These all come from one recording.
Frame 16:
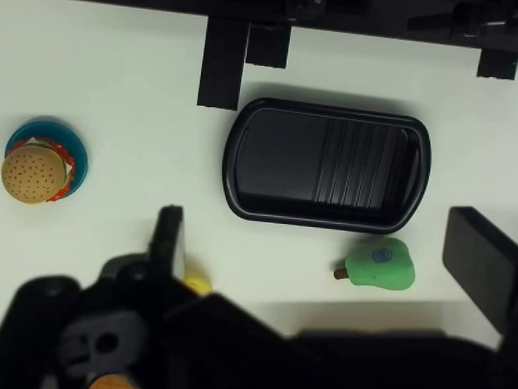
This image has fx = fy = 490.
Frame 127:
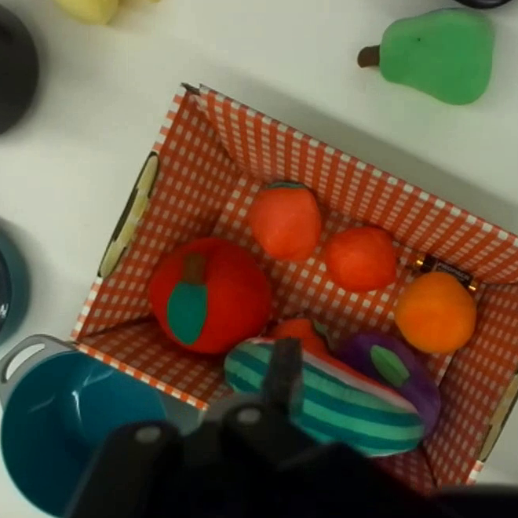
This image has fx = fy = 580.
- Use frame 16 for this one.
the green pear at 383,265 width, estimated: 3.3 inches
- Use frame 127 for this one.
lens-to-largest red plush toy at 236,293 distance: 14.7 inches
